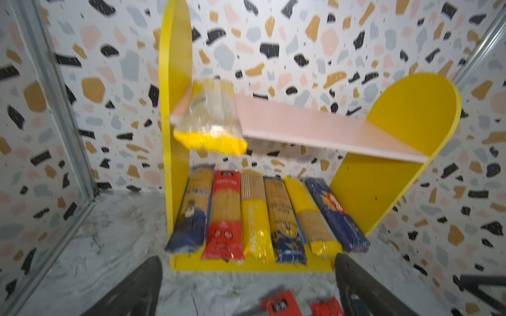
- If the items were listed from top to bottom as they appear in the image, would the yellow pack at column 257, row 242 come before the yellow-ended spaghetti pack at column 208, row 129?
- no
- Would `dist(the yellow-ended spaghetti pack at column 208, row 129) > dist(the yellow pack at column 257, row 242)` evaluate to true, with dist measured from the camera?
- no
